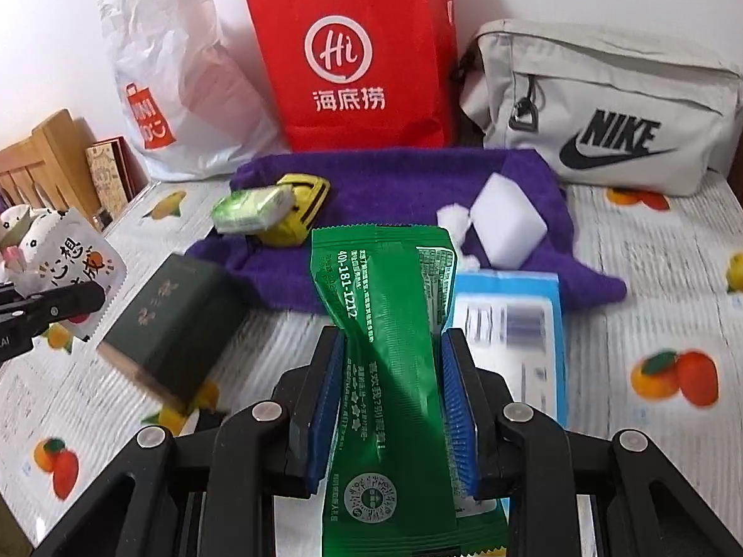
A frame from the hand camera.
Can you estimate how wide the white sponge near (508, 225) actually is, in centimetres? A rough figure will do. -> about 5 centimetres
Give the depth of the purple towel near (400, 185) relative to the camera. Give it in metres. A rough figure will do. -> about 0.45 metres
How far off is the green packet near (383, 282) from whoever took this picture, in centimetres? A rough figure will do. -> about 13 centimetres
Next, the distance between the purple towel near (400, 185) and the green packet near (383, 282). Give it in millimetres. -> about 331 millimetres
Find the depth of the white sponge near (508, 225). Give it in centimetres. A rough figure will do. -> about 30 centimetres
